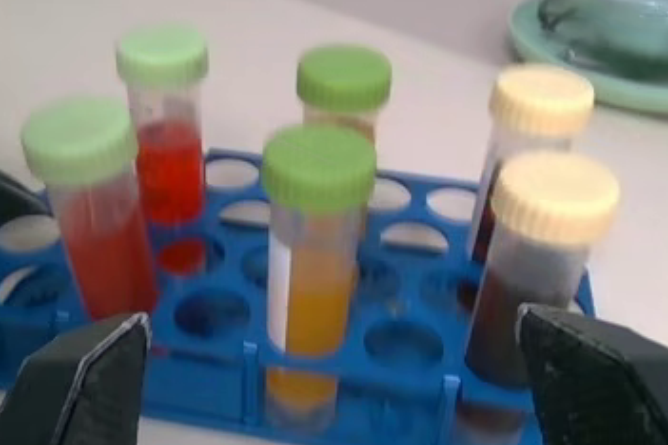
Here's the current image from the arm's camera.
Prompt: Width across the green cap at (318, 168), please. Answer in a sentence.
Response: I'd estimate 0.033m.

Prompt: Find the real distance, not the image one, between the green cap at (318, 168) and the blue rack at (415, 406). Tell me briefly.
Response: Approximately 0.100m.

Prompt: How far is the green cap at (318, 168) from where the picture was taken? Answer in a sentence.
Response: That's 0.220m.

